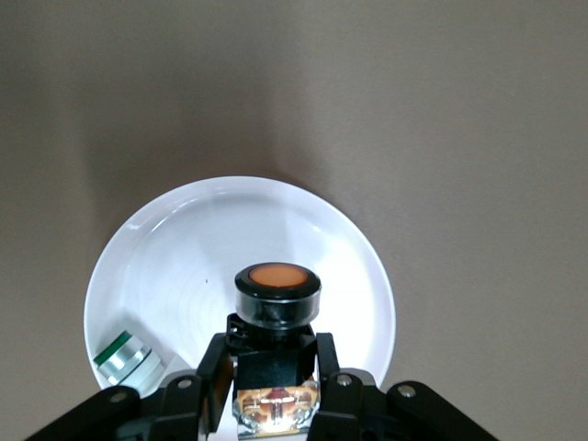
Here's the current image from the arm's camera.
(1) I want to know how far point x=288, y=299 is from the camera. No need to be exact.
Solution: 13 centimeters.
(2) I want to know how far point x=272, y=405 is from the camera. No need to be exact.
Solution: 14 centimeters.
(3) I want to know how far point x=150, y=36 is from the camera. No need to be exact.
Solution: 20 centimeters.
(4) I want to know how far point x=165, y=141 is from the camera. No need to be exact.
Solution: 21 centimeters.
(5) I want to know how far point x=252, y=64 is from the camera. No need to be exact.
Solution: 20 centimeters.
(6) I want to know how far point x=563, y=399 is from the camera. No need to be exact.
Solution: 25 centimeters.
